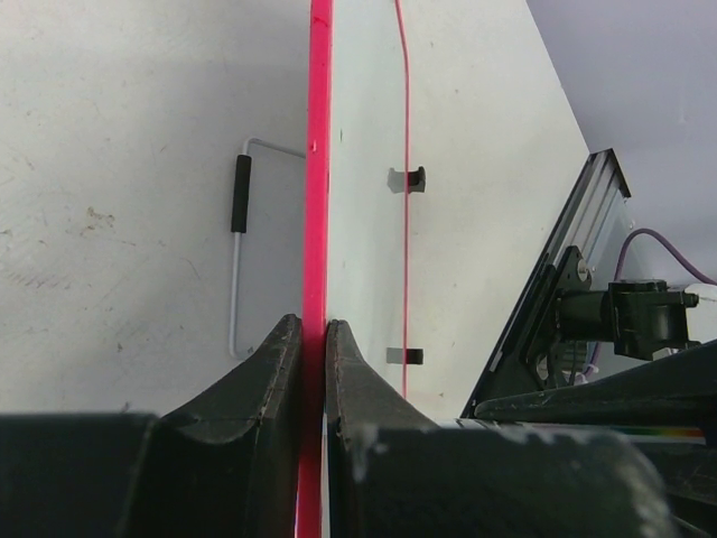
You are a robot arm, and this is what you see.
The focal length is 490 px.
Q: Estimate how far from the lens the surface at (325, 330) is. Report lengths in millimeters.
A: 131mm from the camera.
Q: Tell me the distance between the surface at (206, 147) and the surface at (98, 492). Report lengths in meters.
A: My estimate is 0.312m.
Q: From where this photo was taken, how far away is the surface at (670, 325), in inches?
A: The depth is 19.4in.
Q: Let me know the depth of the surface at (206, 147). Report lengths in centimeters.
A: Depth: 31.5cm.
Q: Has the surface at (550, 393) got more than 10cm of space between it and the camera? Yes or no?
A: Yes
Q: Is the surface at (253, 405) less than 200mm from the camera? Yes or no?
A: Yes
